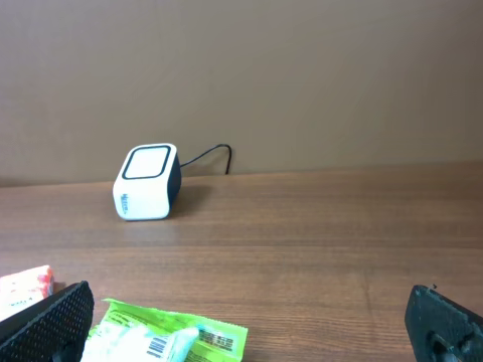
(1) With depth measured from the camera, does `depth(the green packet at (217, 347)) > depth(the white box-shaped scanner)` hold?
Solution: no
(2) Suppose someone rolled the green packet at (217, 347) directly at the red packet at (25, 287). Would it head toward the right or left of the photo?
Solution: left
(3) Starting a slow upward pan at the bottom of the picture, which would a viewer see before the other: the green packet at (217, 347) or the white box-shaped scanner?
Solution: the green packet
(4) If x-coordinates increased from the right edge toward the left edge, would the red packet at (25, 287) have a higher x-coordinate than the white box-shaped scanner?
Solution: yes
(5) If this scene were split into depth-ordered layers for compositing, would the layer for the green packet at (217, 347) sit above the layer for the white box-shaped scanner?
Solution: yes
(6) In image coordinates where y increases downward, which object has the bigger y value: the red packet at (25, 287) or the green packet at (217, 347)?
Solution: the green packet
